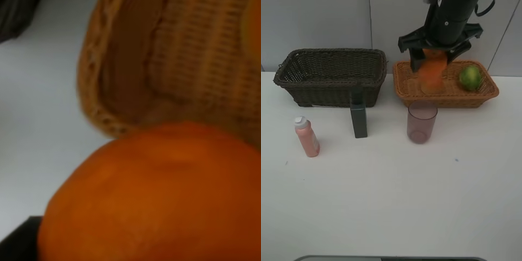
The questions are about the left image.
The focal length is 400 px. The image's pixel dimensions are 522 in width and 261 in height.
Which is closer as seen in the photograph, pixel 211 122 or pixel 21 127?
pixel 211 122

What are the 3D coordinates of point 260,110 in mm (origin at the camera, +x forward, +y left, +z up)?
(277, -90, 14)

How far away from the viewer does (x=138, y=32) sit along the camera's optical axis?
10.80 inches

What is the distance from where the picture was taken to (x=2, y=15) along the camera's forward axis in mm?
239

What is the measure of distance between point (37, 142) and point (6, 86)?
47 mm

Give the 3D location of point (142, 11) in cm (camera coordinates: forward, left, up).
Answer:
(27.3, -0.8, 8.0)

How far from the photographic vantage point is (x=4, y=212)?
0.303 meters

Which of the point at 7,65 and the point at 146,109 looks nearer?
the point at 146,109

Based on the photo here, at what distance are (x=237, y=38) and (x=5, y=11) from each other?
0.150m

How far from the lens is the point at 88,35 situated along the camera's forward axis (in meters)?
0.233

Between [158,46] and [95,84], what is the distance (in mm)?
75

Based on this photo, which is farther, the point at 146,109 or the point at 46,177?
the point at 46,177

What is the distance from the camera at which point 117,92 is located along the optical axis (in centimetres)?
25.1

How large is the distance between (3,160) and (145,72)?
0.121 metres

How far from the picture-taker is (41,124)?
30.3 centimetres

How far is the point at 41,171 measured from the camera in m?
0.302

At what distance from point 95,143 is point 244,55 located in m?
0.123

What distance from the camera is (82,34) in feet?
0.990

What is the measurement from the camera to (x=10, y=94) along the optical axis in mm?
304

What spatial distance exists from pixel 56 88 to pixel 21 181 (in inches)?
2.86

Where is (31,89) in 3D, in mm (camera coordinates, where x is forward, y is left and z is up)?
(303, 71, 30)
